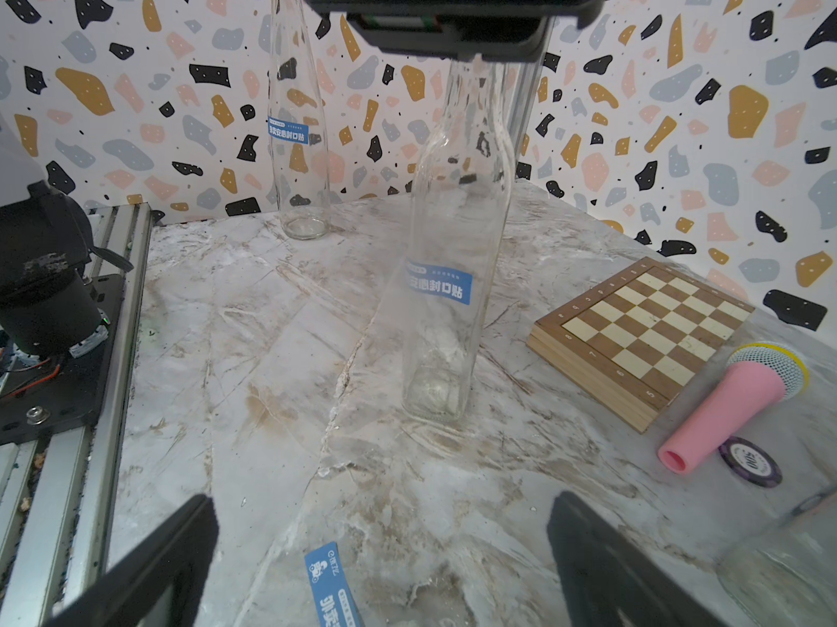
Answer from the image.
the chessboard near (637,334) lateral displacement from the jaws:
10 inches to the right.
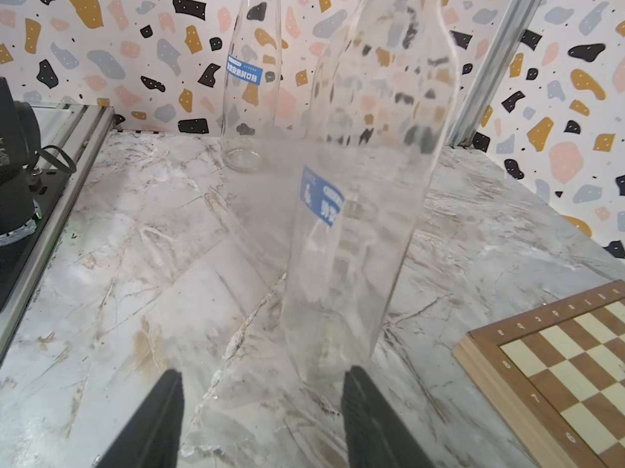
the chessboard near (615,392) lateral displacement from the jaws:
11 inches to the right.
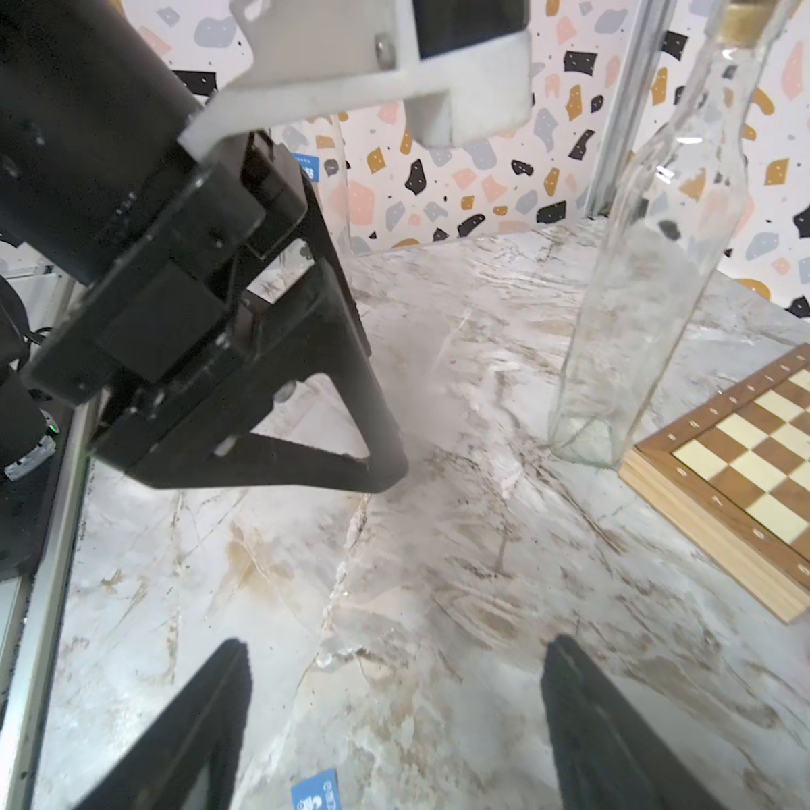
the bottle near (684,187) lateral displacement from the jaws:
6 inches to the right.
